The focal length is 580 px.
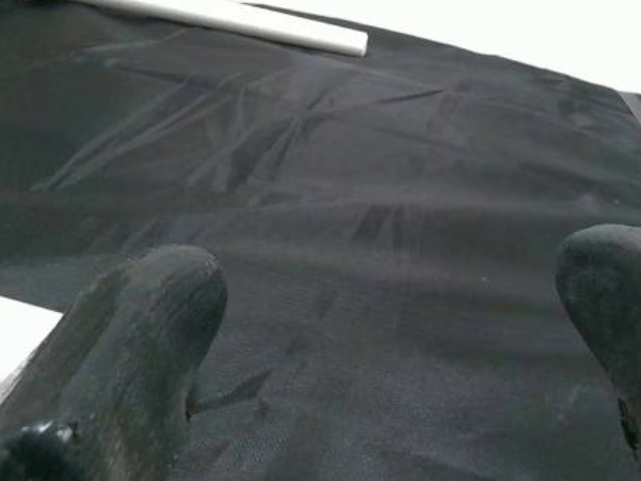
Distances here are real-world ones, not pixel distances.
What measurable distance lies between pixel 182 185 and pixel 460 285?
136 millimetres

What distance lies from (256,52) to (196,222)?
0.989ft

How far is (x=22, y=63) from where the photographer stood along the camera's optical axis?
0.387m

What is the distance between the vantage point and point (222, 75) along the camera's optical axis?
17.04 inches

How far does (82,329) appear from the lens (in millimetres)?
68

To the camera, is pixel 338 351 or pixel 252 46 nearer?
pixel 338 351

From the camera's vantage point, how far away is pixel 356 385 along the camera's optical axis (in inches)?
7.17

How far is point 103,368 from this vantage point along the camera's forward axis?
64 mm

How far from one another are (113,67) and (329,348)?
1.004 ft

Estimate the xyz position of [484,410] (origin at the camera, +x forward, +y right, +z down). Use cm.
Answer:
(18.2, 5.1, 5.3)

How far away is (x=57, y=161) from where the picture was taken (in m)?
0.275

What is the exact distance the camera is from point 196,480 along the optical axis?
14.9 centimetres

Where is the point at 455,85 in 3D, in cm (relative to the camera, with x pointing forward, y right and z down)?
(51.2, 12.2, -14.2)

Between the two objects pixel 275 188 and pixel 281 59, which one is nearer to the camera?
pixel 275 188

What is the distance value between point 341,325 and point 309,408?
3.8 cm

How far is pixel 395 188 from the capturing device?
30.6cm

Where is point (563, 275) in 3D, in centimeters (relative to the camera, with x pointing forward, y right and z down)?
(9.8, 4.2, 0.6)

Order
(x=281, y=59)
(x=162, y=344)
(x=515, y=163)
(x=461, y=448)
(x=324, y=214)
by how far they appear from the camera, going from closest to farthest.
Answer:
(x=162, y=344), (x=461, y=448), (x=324, y=214), (x=515, y=163), (x=281, y=59)

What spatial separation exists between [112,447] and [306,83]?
16.13 inches

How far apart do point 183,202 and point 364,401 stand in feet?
0.423

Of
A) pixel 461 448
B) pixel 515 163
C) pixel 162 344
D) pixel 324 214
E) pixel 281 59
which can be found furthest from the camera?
pixel 281 59

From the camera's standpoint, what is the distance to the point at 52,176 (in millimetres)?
262

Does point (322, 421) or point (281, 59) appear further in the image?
point (281, 59)
